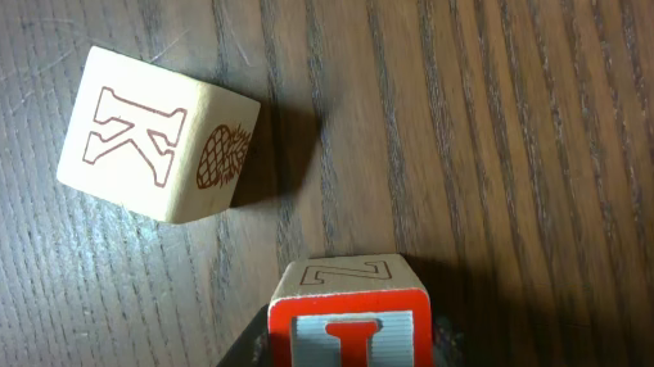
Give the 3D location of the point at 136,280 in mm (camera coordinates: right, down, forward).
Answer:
(-54, 28, 121)

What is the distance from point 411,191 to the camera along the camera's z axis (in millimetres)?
104

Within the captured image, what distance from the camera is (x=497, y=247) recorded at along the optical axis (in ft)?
0.331

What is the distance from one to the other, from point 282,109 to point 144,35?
45 mm

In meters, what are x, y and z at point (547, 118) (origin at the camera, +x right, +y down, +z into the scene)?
(0.053, -0.015, 0.097)

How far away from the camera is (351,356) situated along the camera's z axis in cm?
7.5

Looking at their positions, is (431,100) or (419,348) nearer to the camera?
(419,348)

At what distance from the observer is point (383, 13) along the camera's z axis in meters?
0.103

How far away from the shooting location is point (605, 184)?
9.5 centimetres

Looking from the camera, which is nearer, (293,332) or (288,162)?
(293,332)

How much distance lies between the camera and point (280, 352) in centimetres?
7.6

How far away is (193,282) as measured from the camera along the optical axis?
117 mm

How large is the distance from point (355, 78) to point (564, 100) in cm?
5.0

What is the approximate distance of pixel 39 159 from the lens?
0.125 m

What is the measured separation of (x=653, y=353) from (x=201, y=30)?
0.456 feet

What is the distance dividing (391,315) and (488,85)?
0.060 metres

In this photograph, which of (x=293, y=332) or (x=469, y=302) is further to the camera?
(x=469, y=302)

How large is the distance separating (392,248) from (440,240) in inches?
0.47

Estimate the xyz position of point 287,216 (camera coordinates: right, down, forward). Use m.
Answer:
(-0.010, 0.009, 0.111)

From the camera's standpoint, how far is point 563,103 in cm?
9.6

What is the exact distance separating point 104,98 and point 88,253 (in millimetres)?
60

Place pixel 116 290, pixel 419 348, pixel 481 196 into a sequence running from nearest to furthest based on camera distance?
pixel 419 348 → pixel 481 196 → pixel 116 290

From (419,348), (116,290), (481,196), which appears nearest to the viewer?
(419,348)
